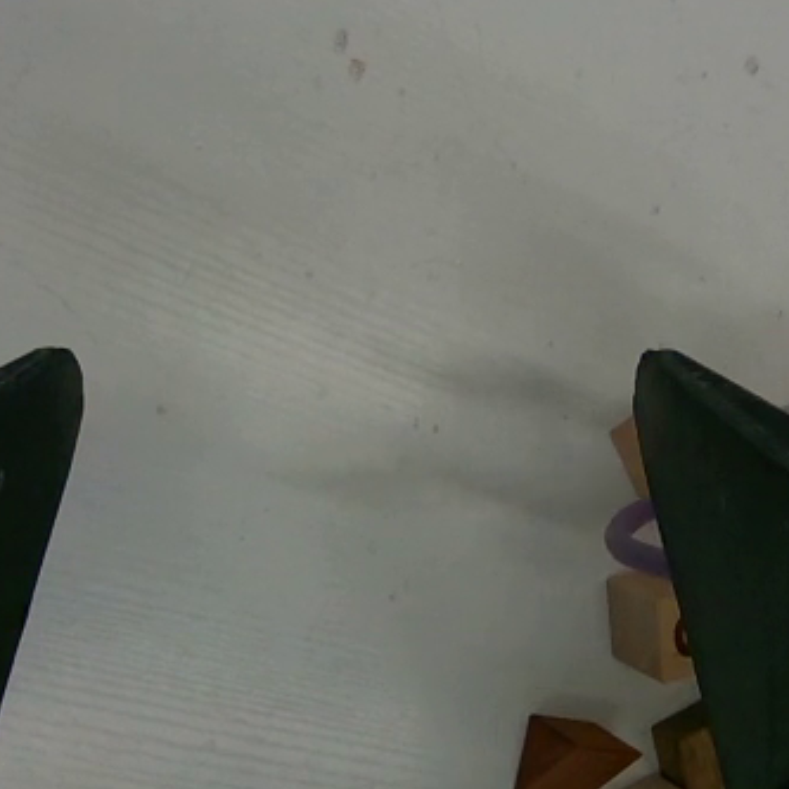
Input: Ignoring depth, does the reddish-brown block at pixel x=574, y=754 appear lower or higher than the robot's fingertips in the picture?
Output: In the picture, the reddish-brown block at pixel x=574, y=754 appears lower than the robot's fingertips.
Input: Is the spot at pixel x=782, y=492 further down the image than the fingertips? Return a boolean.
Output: True.
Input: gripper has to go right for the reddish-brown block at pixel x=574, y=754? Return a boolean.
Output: True
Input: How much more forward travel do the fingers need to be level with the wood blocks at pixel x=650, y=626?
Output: The axial distance from the jaws to the wood blocks at pixel x=650, y=626 is 38 millimeters.
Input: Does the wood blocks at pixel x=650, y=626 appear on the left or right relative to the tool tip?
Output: To grasp the wood blocks at pixel x=650, y=626, the jaws have to slide right.
